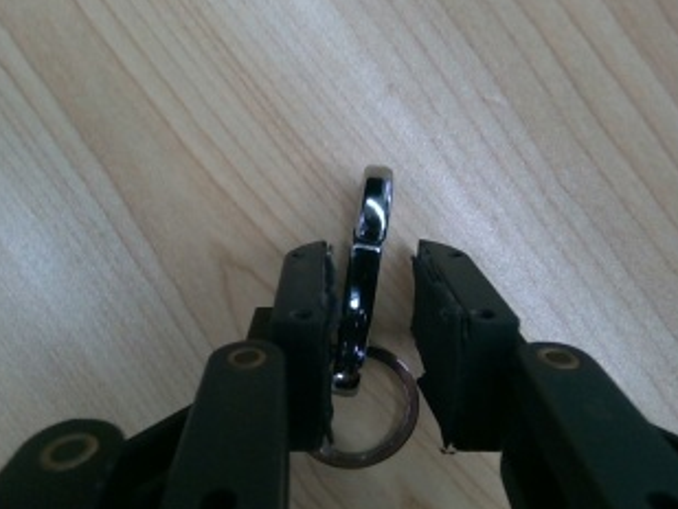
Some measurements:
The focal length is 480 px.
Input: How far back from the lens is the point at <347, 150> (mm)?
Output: 113 mm
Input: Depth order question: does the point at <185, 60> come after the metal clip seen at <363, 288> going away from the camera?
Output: yes
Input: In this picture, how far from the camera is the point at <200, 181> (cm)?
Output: 11.1 cm
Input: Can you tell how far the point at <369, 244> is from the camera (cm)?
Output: 8.9 cm
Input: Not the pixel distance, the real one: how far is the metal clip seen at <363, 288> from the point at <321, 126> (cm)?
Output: 4.5 cm
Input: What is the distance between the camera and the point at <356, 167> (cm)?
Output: 11.3 cm
